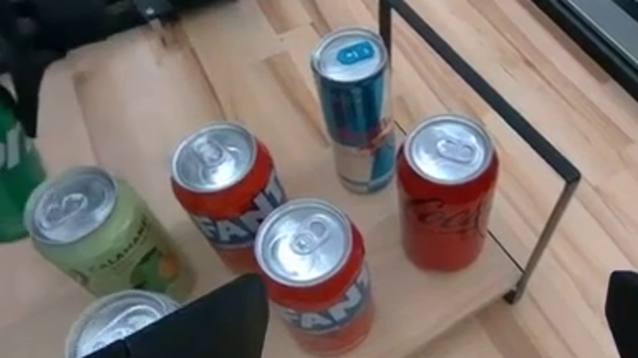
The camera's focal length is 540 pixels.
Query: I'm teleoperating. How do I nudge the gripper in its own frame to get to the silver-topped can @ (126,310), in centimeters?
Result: 15.4 cm to the left, 10.2 cm down, 15.1 cm forward
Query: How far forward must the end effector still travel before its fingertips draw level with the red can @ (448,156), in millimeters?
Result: 222 mm
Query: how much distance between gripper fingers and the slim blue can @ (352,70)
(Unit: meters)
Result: 0.272 m
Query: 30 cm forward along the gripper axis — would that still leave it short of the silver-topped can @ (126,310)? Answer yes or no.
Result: no
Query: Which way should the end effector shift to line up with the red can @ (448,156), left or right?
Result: right
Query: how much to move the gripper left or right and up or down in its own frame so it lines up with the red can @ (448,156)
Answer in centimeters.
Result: 2.2 cm to the right, 3.7 cm down
